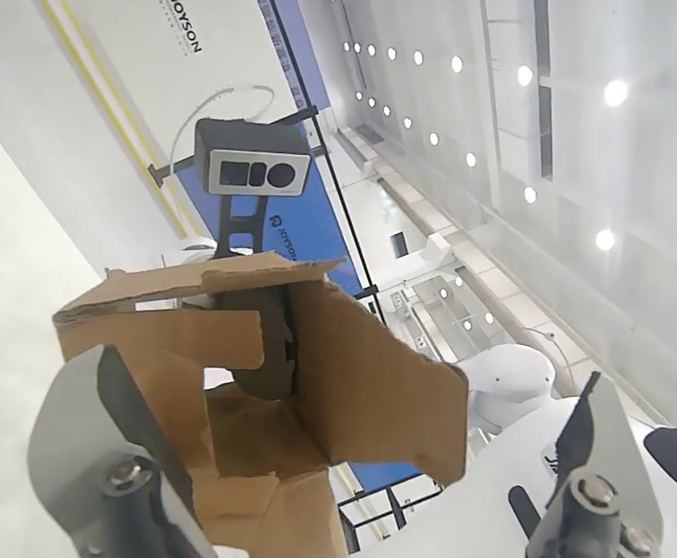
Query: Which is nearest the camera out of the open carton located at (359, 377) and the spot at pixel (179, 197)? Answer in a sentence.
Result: The open carton located at (359, 377) is closest.
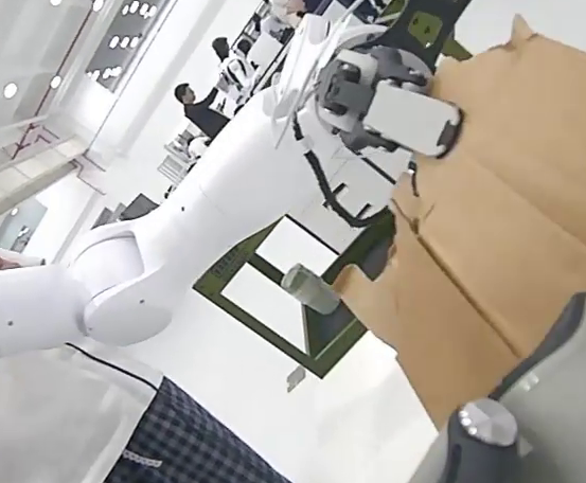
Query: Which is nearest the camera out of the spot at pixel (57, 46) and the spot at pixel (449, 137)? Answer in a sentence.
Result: The spot at pixel (449, 137) is closest.
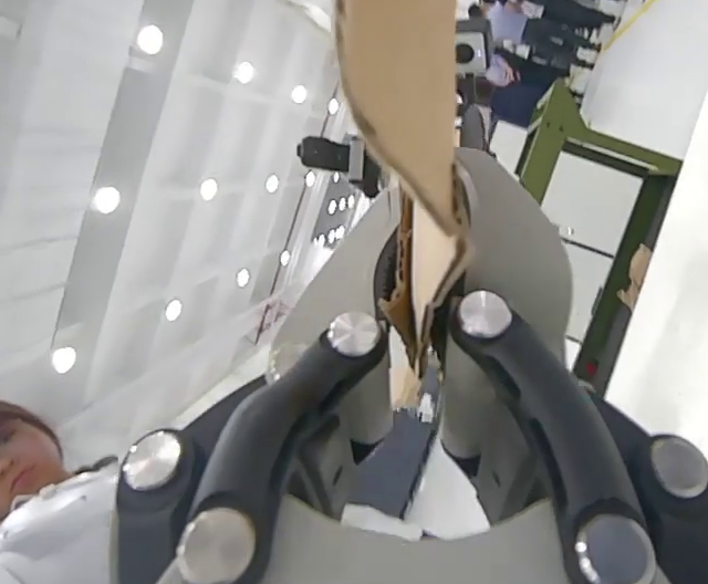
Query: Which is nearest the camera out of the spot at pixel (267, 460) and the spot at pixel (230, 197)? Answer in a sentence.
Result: The spot at pixel (267, 460) is closest.
